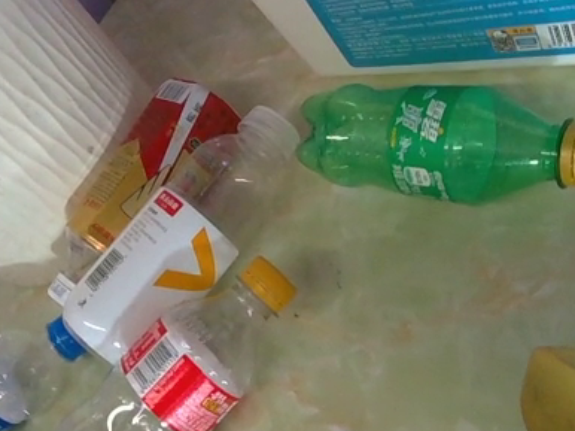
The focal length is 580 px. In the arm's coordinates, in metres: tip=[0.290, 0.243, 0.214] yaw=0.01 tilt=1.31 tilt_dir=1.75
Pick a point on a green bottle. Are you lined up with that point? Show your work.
Green bottle: at (461, 143)
Going straight down, the gripper lands: below the picture
Offset right in the picture ≈ 0.044 m
Offset up in the picture ≈ 0.165 m
Picture right, in the arm's axes = (cos(yaw), sin(yaw)) = (cos(0.01), sin(0.01)) = (1.000, 0.010)
Picture up, in the arm's axes = (-sin(yaw), cos(yaw)) = (-0.010, 1.000)
Move = offset right × picture right + offset up × picture up = 0.044 × (1.000, 0.010) + 0.165 × (-0.010, 1.000) = (0.042, 0.165) m
Goal = tip + move = (0.290, 0.243) + (0.042, 0.165) = (0.332, 0.408) m
Distance to move = √(0.042² + 0.165²) = 0.170 m
Lined up (within 0.02 m)? 0.170 ≥ 0.02, so no
